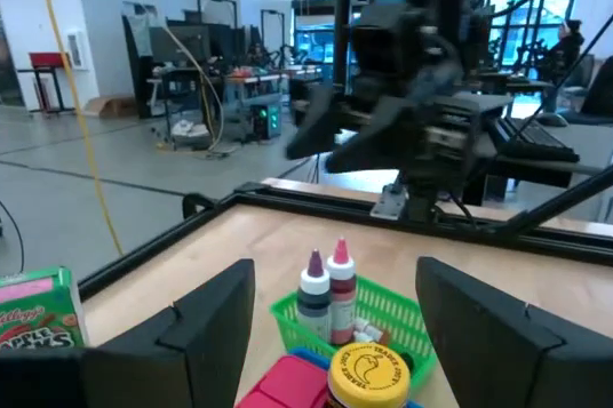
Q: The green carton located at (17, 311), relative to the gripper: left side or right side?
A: left
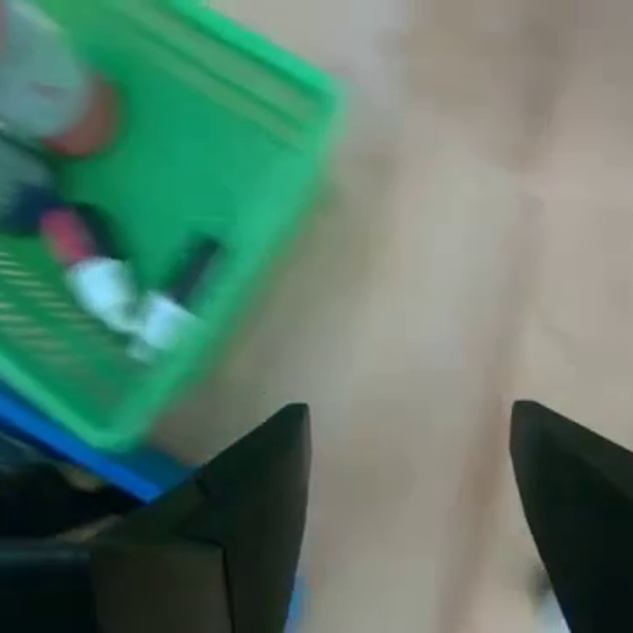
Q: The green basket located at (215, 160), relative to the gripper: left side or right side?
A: left
